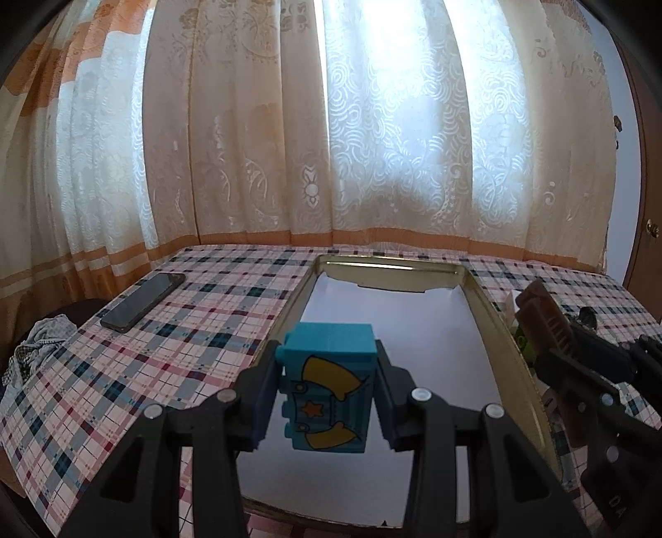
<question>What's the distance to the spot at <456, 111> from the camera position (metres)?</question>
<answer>around 0.315 m</answer>
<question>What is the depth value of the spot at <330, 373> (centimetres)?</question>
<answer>around 9.8 cm</answer>
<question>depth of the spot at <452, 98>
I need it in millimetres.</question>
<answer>around 305 mm</answer>
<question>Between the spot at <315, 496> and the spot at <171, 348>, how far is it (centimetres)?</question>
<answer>around 21.4 cm</answer>
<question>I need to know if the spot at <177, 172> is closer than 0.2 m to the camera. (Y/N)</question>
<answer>N</answer>
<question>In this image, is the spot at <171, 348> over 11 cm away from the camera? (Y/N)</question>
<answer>Y</answer>
